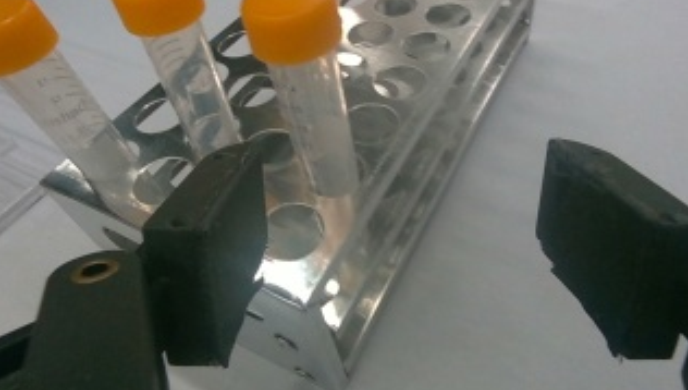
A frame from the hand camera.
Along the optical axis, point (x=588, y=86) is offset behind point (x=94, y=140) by 120 millimetres.
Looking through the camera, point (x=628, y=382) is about 163 millimetres away.
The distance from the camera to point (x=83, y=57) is 338 millimetres.
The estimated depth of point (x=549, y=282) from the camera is 191 millimetres.
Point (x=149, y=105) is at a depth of 175 millimetres.
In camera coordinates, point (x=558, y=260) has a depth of 95 millimetres.
